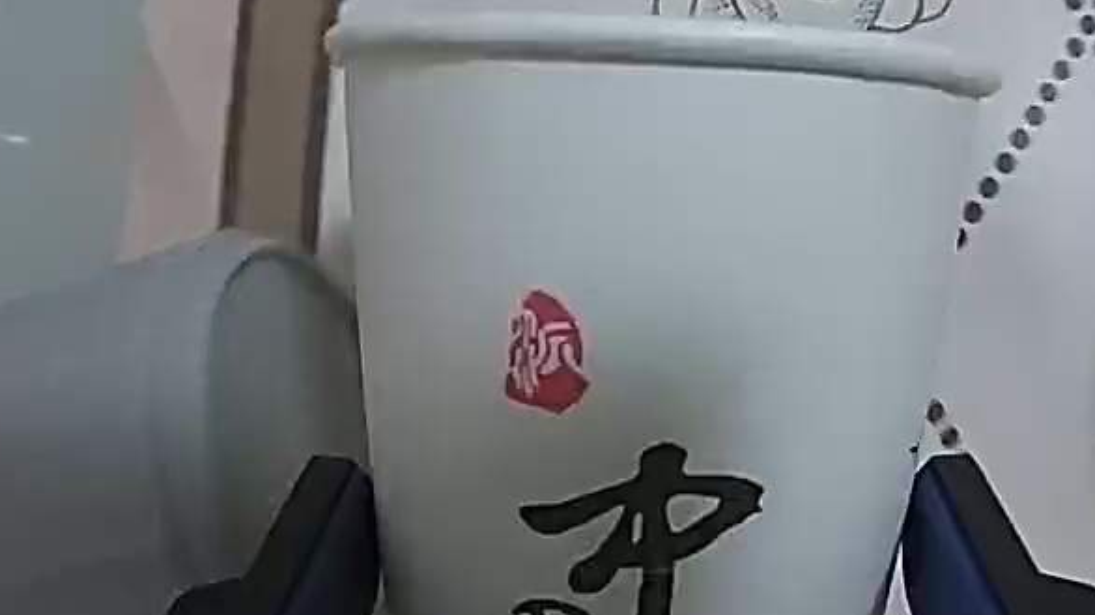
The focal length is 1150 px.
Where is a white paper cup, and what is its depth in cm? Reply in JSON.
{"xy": [649, 406], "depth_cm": 8.9}
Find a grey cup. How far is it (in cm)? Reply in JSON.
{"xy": [14, 481], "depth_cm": 12.1}
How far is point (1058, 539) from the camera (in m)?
0.172
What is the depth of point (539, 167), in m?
0.087
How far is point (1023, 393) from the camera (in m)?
0.177
